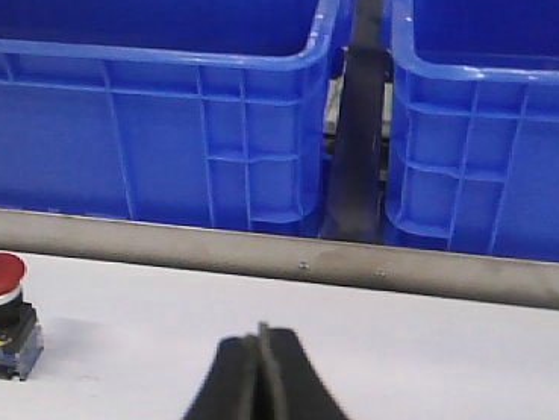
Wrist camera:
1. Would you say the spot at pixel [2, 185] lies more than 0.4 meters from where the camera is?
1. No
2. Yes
2.
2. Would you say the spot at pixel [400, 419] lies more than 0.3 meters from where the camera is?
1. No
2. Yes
2.
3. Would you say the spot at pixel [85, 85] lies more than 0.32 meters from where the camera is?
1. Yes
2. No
1.
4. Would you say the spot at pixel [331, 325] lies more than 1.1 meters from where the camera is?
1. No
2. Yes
1.
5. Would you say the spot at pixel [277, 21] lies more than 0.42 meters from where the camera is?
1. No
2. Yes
2.
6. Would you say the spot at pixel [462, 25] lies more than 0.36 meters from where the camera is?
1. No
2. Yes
2.
